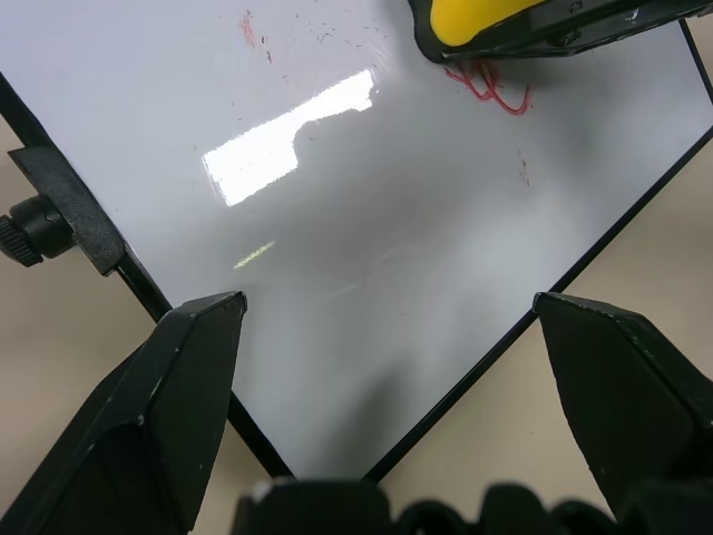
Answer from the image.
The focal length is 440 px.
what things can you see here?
a whiteboard with marker marks, a black clamp with a knob, a black and yellow object, black gripper jaws, a beige surface

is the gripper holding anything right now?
no, the jaws are open with nothing between them.

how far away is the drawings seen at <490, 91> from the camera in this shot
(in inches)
6.4

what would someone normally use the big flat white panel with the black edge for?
writing or drawing on with markers

